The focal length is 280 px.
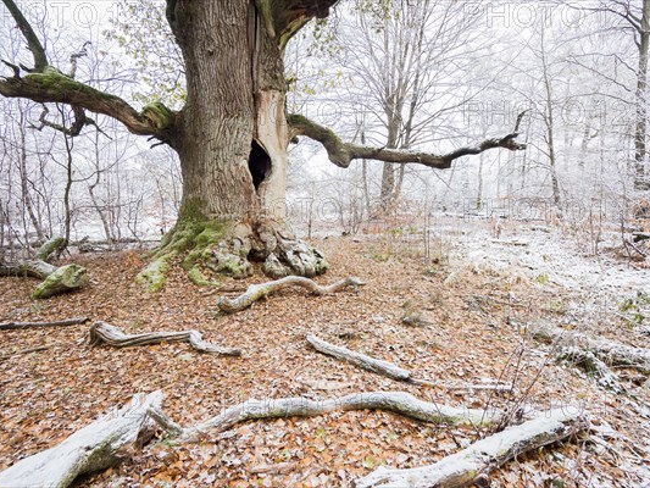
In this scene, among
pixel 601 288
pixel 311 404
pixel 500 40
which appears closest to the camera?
pixel 311 404

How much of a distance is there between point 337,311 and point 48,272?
17.6 ft

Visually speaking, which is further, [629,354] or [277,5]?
[277,5]

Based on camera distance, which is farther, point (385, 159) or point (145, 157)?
point (145, 157)

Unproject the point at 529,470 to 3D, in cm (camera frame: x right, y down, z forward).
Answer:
(130, 143, 174)

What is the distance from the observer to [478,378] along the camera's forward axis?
2.65 metres

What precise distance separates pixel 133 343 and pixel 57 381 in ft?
2.02

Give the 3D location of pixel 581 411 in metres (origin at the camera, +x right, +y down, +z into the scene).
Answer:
(1.95, 1.27, 2.07)

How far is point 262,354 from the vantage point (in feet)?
9.84

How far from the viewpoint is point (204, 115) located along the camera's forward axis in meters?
5.10

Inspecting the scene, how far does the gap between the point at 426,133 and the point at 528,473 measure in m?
9.85

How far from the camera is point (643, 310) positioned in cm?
385

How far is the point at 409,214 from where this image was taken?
759 centimetres

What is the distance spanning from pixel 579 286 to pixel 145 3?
10.8 metres

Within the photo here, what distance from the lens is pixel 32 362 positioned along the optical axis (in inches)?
119

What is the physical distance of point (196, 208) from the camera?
205 inches

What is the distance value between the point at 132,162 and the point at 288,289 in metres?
13.9

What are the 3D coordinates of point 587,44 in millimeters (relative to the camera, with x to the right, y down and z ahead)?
(10047, -7626, 10388)

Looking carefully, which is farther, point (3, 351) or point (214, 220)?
point (214, 220)

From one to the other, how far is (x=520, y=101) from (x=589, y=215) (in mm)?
8652

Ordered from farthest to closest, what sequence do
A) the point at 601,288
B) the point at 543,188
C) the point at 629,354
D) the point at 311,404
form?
the point at 543,188
the point at 601,288
the point at 629,354
the point at 311,404

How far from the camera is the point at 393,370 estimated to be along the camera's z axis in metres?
2.62

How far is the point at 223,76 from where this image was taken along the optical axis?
16.2 ft
